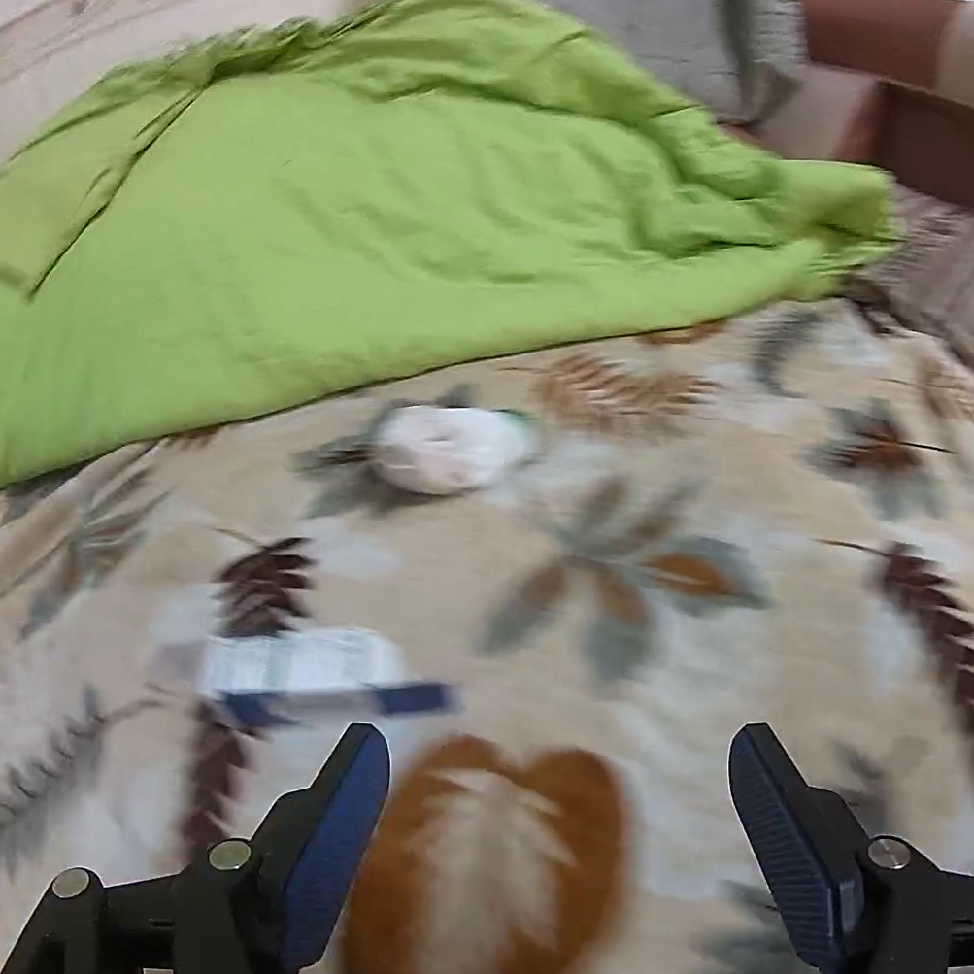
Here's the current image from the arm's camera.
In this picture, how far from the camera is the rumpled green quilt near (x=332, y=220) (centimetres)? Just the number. 45.8
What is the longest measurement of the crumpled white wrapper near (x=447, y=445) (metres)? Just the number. 0.102
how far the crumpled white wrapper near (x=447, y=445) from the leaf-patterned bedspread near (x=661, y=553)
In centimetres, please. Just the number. 14.1
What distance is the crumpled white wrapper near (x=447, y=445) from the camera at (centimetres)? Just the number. 34.5
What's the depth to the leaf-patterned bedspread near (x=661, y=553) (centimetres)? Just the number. 33.5
